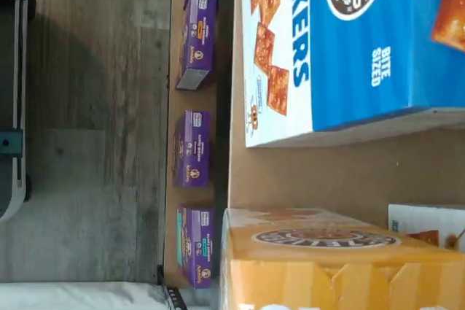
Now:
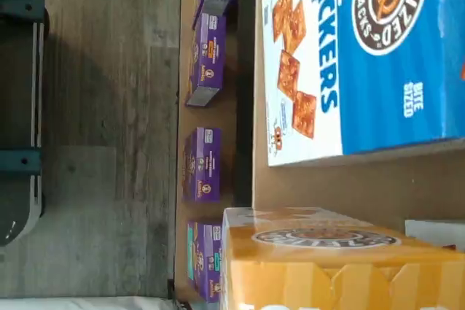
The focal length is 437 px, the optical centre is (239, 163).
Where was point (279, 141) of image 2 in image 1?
[255, 120]
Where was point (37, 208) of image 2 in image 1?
[21, 191]
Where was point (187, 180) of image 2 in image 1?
[176, 165]
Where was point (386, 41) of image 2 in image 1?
[357, 4]
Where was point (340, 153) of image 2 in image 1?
[311, 130]
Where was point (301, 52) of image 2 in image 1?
[275, 22]
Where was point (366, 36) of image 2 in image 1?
[337, 0]
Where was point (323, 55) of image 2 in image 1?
[296, 24]
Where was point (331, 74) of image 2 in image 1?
[303, 45]
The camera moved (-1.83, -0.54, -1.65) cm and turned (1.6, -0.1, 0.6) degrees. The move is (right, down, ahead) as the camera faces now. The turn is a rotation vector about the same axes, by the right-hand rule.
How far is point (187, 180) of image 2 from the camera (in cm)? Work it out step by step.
In image 1: (176, 165)
Lens distortion: small
Corrected for the turn = (176, 165) rotated by (-1.6, 0.1, -0.6) degrees = (177, 178)
Shift in x = 177 - 187 = -10 px
Pixels from centre = 177 - 239 = -62 px
Depth = (focal length * move right - pixels from centre * move ahead) / shift = (437 * (-1.83) - (-62) * (-1.65)) / (-10) = (-799.71 - 102.3) / (-10) = -902.01 / (-10) = 90.2 cm
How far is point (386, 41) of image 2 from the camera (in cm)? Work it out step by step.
In image 1: (357, 4)
Lens distortion: small
Corrected for the turn = (357, 4) rotated by (-1.6, 0.1, -0.6) degrees = (355, 16)
Shift in x = 355 - 386 = -31 px
Pixels from centre = 355 - 239 = 116 px
Depth = (focal length * move right - pixels from centre * move ahead) / shift = (437 * (-1.83) - 116 * (-1.65)) / (-31) = (-799.71 - (-191.4)) / (-31) = -608.31 / (-31) = 19.6 cm
